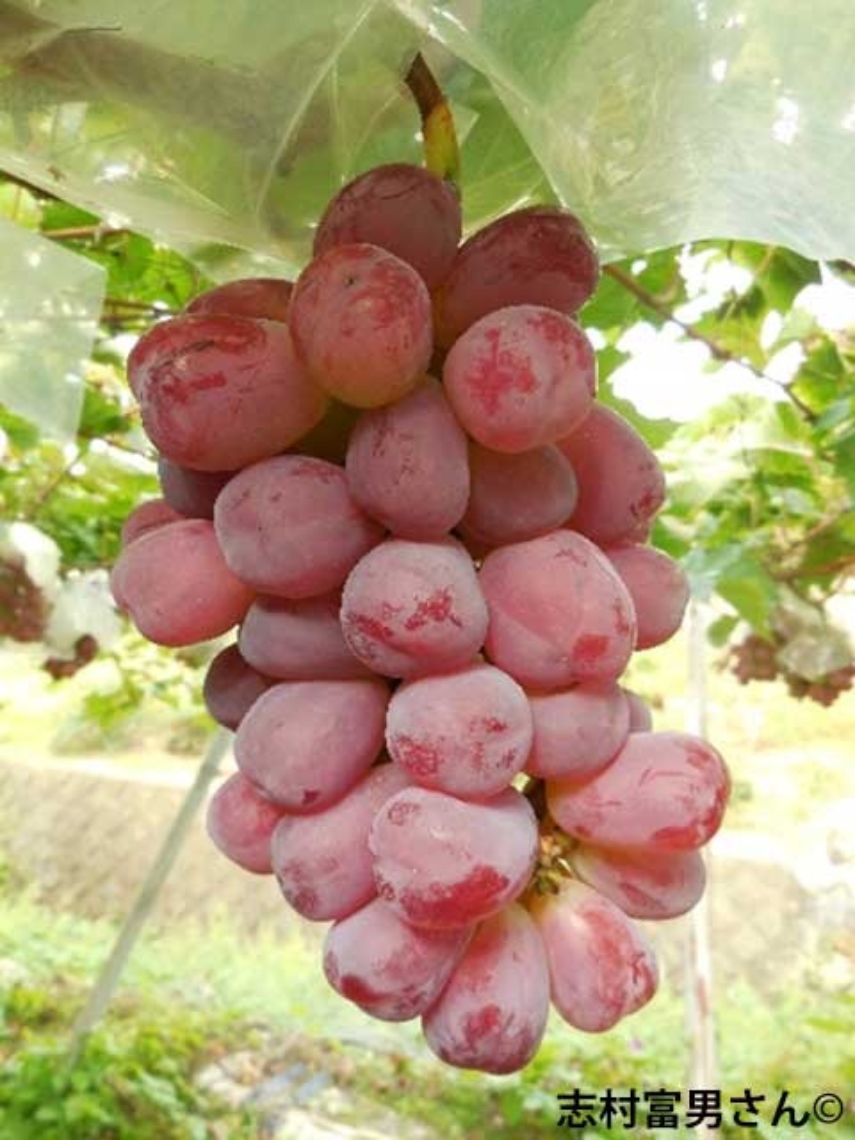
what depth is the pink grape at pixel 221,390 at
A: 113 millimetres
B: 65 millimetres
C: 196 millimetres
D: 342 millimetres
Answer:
D
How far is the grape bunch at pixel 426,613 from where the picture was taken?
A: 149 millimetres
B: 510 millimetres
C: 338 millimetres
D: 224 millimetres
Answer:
C
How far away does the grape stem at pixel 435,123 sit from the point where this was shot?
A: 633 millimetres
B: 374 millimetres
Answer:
B
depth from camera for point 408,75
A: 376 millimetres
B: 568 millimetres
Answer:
A
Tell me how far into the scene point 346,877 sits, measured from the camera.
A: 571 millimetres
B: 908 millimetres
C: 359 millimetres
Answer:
C
